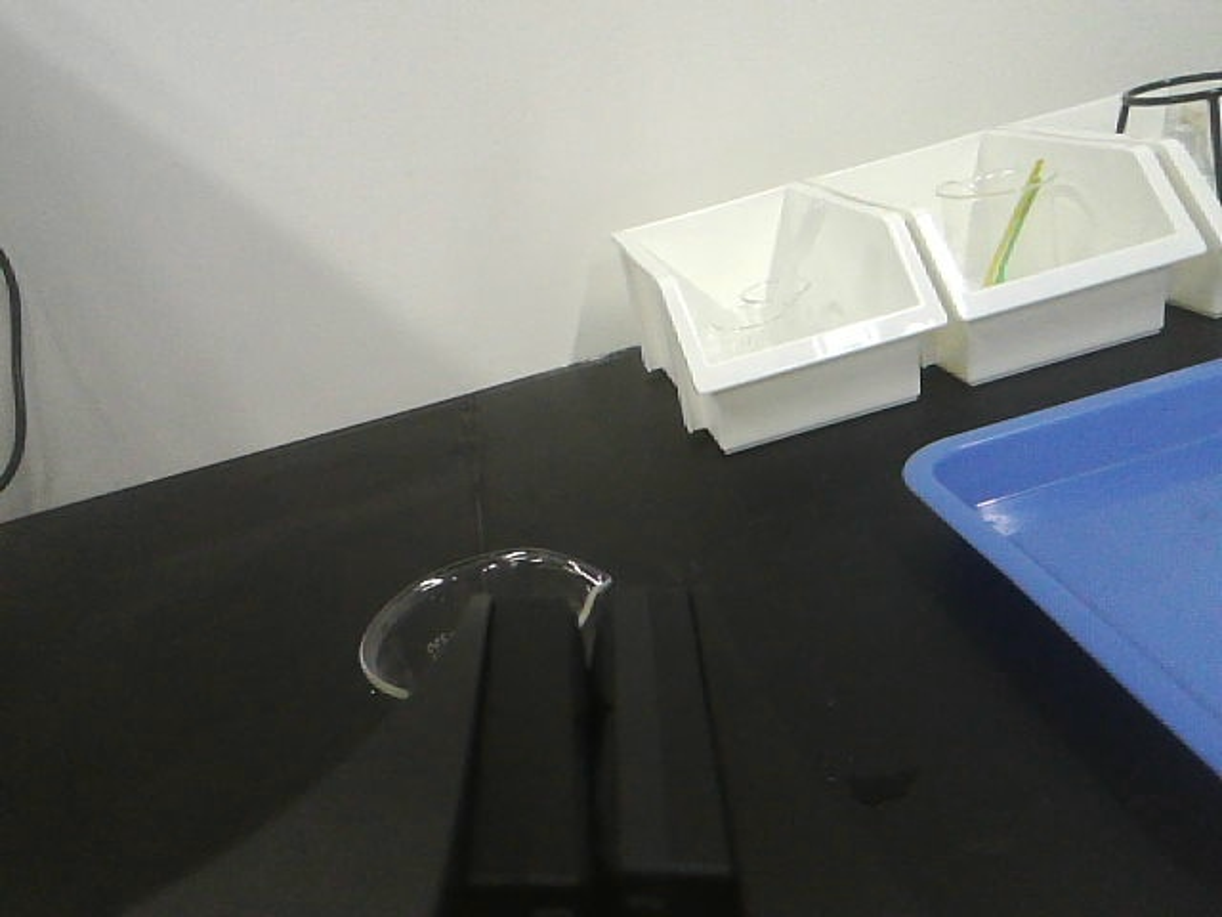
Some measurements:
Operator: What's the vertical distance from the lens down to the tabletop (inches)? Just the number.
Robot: 10.2
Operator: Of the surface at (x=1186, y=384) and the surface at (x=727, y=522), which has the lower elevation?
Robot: surface at (x=727, y=522)
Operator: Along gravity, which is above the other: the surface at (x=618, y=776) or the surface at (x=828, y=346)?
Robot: surface at (x=618, y=776)
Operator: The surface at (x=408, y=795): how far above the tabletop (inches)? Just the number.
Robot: 8.2
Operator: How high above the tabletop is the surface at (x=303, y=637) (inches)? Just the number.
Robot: 0.0
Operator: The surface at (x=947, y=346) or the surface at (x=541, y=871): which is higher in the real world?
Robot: surface at (x=541, y=871)
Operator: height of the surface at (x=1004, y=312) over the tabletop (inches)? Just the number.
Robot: 2.0
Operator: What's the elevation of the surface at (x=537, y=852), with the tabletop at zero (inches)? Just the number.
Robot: 8.0
